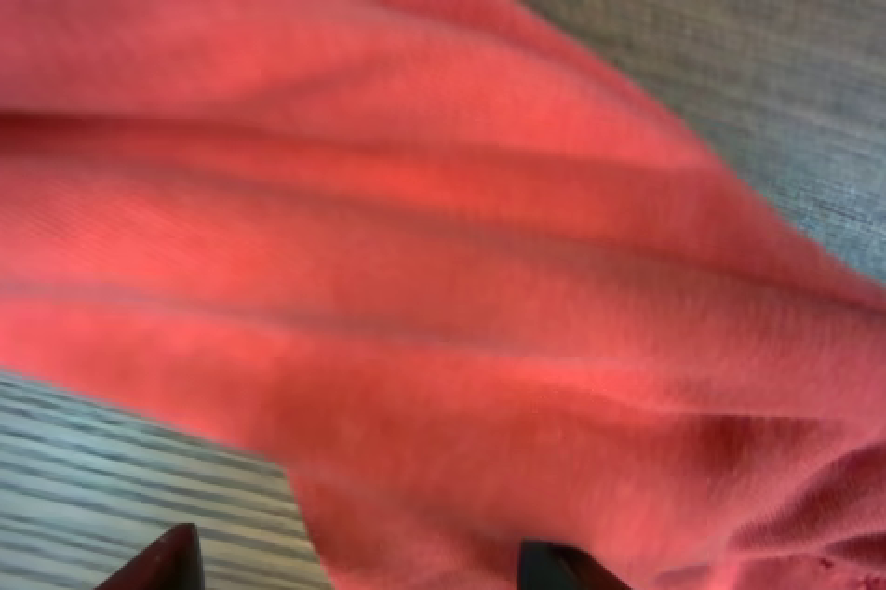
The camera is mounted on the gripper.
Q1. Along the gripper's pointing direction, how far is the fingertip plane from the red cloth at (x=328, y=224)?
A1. 4.7 centimeters

